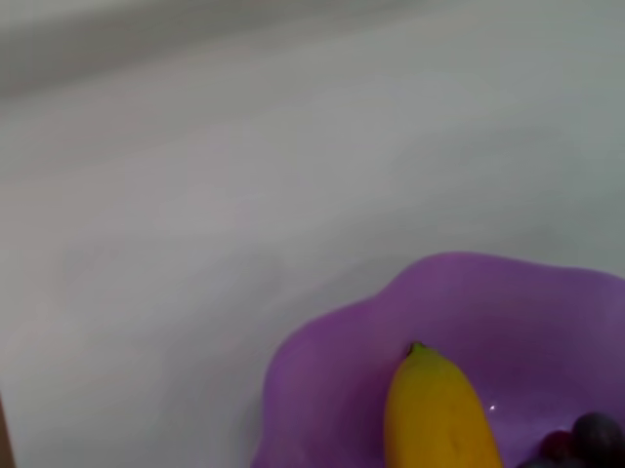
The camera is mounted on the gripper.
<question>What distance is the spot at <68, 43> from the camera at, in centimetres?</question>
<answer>34.9 cm.</answer>
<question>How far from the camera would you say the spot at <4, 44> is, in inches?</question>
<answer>The depth is 13.7 in.</answer>
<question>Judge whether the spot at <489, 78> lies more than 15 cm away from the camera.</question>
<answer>Yes.</answer>
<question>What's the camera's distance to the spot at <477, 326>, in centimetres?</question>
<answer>Somewhere near 25.6 cm.</answer>
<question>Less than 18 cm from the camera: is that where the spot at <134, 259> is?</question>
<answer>No.</answer>
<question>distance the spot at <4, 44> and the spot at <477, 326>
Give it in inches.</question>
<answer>About 12.1 in, straight-line.</answer>
